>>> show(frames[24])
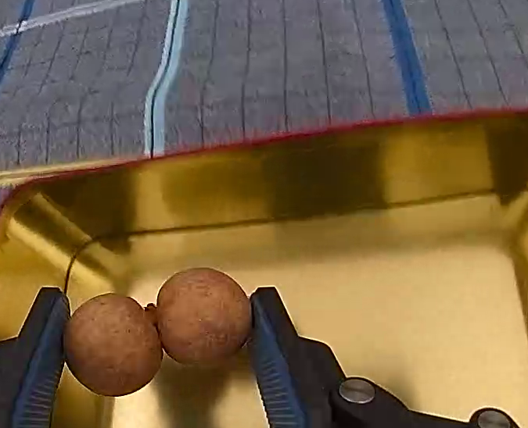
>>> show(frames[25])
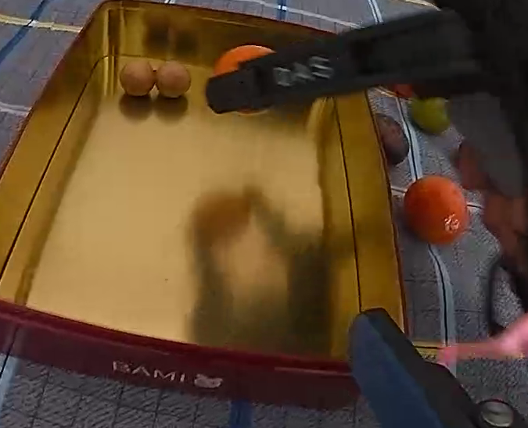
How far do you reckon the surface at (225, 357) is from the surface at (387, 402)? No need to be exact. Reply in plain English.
~8 centimetres
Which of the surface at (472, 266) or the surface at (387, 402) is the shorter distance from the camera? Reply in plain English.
Going with the surface at (387, 402).
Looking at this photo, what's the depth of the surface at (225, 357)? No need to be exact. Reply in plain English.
16 centimetres.
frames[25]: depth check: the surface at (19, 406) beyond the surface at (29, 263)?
No.
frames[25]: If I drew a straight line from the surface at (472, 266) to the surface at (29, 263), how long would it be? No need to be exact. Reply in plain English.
I get 25 centimetres.
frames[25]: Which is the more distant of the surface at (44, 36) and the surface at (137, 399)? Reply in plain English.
It would be the surface at (44, 36).
